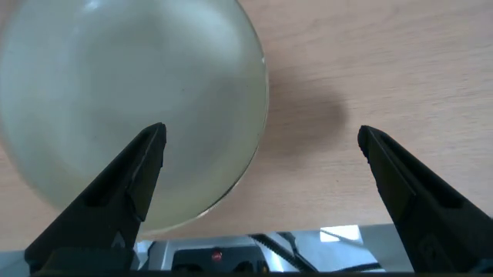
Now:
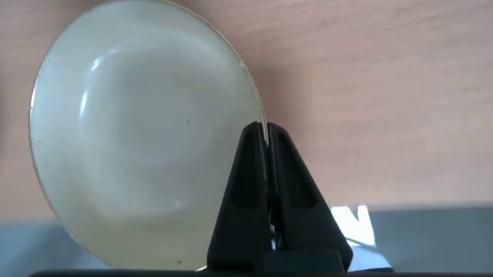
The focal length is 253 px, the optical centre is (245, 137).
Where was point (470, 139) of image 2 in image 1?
[474, 149]
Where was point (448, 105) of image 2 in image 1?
[451, 113]
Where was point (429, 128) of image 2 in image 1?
[432, 138]
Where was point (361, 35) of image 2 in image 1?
[357, 37]
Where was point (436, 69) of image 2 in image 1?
[438, 74]
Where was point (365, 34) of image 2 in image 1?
[362, 36]
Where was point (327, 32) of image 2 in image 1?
[321, 34]
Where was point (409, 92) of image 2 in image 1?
[410, 99]
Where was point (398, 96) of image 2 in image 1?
[398, 104]
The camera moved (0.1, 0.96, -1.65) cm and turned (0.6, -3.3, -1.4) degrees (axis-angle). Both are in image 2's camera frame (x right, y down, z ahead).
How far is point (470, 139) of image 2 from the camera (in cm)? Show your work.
Same point in image 1: (474, 149)
Lens distortion: small
Without the rotation = (474, 149) rotated by (-0.6, 3.3, 1.4) degrees = (502, 159)
Parallax in x = 502 - 470 = 32 px
Pixels from centre = 502 - 245 = 257 px
Depth = (focal length · move right - pixels from centre · move ahead) / parallax = (253 · 0.1 - 257 · (-1.65)) / 32 = (25.3 - (-424.05)) / 32 = 449.35 / 32 = 14.0 cm
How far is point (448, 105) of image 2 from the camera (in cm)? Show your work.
Same point in image 1: (451, 113)
Lens distortion: small
Without the rotation = (451, 113) rotated by (-0.6, 3.3, 1.4) degrees = (477, 120)
Parallax in x = 477 - 448 = 29 px
Pixels from centre = 477 - 245 = 232 px
Depth = (focal length · move right - pixels from centre · move ahead) / parallax = (253 · 0.1 - 232 · (-1.65)) / 29 = (25.3 - (-382.8)) / 29 = 408.1 / 29 = 14.1 cm
